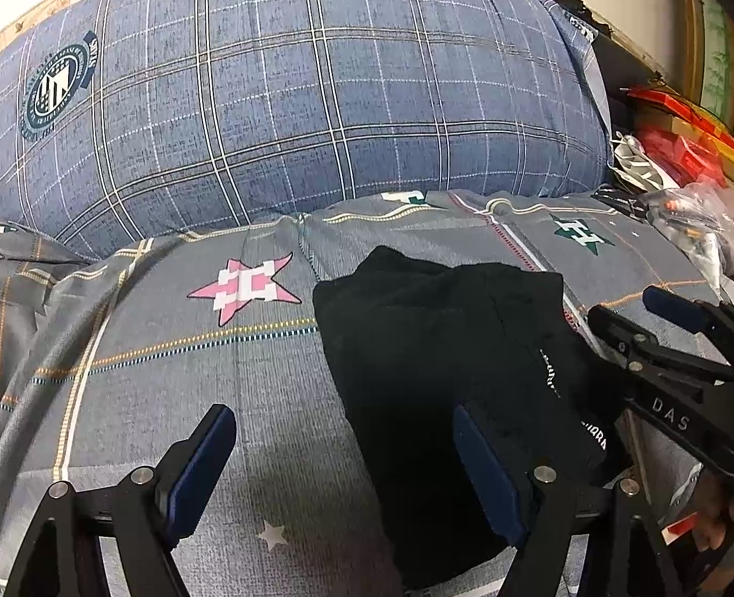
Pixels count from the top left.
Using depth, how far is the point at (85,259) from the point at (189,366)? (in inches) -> 12.9 in
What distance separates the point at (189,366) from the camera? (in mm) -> 208 mm
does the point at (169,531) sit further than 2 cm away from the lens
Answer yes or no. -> Yes
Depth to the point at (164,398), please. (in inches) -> 7.4 in
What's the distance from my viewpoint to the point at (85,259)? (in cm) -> 34.3 cm
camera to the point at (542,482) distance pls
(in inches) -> 2.6 in
